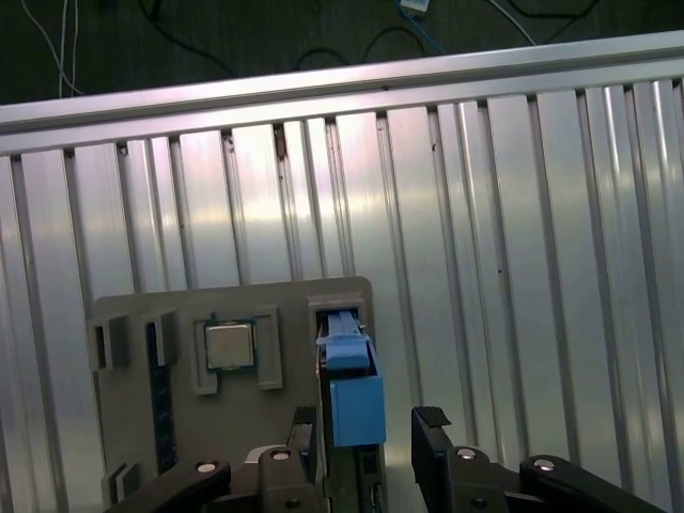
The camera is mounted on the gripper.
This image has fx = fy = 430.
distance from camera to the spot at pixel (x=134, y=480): 0.304 m.
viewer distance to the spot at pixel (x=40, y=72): 1.138 m.
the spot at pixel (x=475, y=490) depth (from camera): 0.093 m.
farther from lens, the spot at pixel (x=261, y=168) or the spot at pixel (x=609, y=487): The spot at pixel (x=261, y=168).
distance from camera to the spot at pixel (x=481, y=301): 0.332 m.
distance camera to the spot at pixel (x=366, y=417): 0.166 m.
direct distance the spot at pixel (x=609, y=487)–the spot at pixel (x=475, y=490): 0.034 m.
